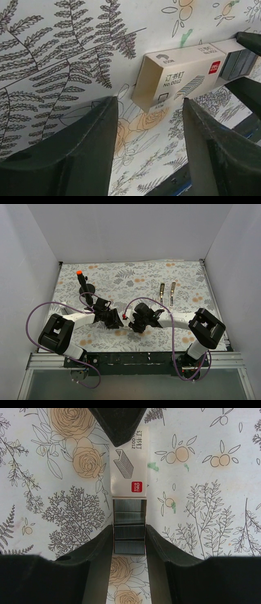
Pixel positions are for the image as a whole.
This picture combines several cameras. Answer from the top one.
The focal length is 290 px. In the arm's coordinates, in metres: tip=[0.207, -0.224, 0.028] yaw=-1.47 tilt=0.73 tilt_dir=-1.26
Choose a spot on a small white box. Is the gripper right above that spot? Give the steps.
Small white box: at (169, 83)
Going straight down, the gripper lands at: (146, 100)
Error right in the picture ≈ 0.013 m
Error up in the picture ≈ 0.008 m
Picture right, in the arm's axes = (cos(yaw), sin(yaw)) = (cos(-1.47), sin(-1.47)) = (0.101, -0.995)
Picture up, in the arm's axes = (-sin(yaw), cos(yaw)) = (0.995, 0.101)
Move = error right · picture right + error up · picture up = 0.013 · (0.101, -0.995) + 0.008 · (0.995, 0.101) = (0.009, -0.012) m
Goal = tip + move = (0.207, -0.224) + (0.009, -0.012) = (0.216, -0.236) m
Length of the move = √(0.009² + (-0.012)²) = 0.015 m
Lined up (within 0.02 m)? 0.015 < 0.02, so yes
